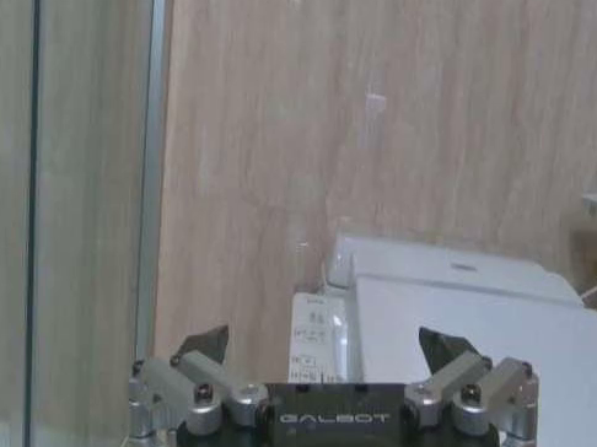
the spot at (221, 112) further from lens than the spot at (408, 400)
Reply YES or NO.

YES

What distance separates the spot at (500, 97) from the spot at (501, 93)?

It comes to 6 millimetres.

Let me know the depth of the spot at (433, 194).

That's 867 millimetres.

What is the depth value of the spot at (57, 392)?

648 millimetres or so.

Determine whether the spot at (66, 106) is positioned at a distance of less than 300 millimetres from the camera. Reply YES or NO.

NO

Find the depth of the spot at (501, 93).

About 845 millimetres.

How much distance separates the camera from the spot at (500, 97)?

Approximately 846 millimetres.

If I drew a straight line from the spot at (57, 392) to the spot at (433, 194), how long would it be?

Estimated: 756 millimetres.

